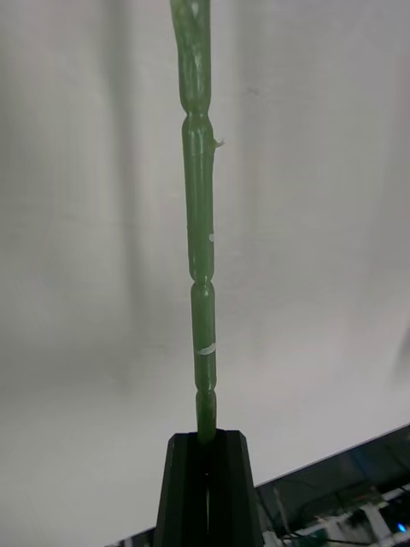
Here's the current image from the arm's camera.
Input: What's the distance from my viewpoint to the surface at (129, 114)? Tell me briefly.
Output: Seen from the camera, the surface at (129, 114) lies at a depth of 3.1 inches.
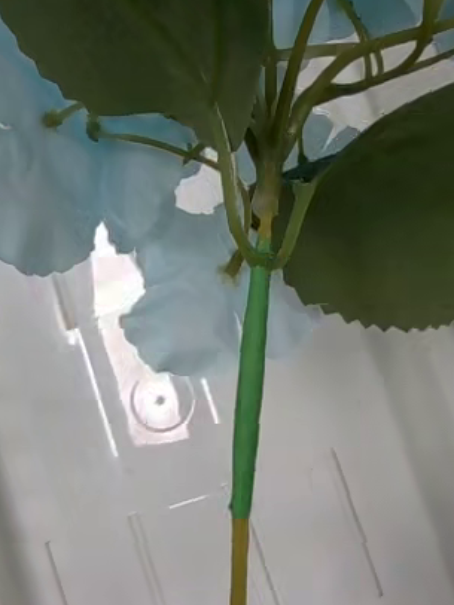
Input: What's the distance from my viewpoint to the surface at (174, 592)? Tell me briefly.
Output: Seen from the camera, the surface at (174, 592) lies at a depth of 11.6 inches.
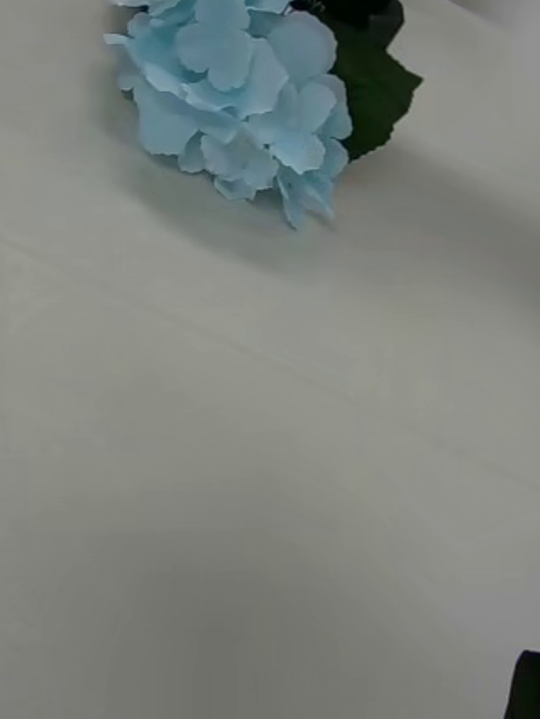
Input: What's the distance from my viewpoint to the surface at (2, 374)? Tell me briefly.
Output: Seen from the camera, the surface at (2, 374) lies at a depth of 11.6 inches.
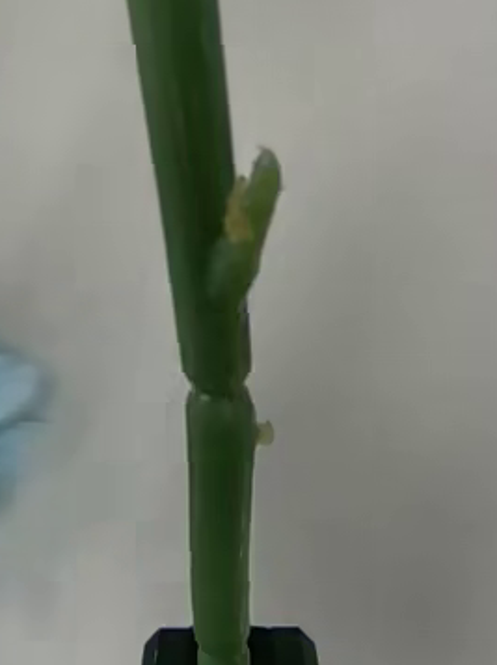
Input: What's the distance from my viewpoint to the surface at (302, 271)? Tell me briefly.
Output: Seen from the camera, the surface at (302, 271) lies at a depth of 11.1 inches.
